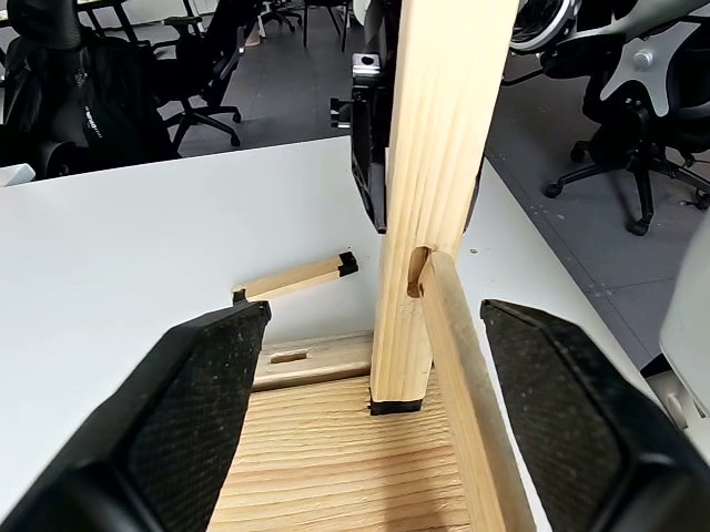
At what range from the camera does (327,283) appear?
351 mm

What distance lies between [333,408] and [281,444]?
42 millimetres

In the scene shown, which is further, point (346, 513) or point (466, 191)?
point (346, 513)

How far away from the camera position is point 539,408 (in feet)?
0.225

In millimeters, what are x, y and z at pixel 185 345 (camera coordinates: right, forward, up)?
(-34, 64, -11)

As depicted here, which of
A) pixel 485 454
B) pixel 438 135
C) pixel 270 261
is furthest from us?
pixel 270 261

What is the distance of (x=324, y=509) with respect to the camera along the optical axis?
206mm

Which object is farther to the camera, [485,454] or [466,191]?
[466,191]

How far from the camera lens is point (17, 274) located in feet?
1.323

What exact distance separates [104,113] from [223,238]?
825 mm

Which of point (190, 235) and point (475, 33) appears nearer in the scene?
point (475, 33)

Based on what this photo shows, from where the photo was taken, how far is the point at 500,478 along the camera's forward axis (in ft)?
0.289

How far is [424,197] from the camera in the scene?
14.1 cm

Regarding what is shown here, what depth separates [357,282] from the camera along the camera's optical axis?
351 millimetres

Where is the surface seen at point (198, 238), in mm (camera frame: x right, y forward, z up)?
(-207, 418, 60)

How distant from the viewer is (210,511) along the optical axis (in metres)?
0.066

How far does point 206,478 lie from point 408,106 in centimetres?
12.3

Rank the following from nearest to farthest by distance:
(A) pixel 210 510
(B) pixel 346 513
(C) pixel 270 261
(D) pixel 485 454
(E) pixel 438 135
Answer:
(A) pixel 210 510, (D) pixel 485 454, (E) pixel 438 135, (B) pixel 346 513, (C) pixel 270 261

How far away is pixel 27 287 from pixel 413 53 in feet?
1.631

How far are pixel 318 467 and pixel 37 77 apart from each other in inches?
47.87

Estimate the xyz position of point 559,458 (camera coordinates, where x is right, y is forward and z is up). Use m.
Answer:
(0.036, 0.062, -0.031)

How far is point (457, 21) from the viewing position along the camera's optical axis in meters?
0.104
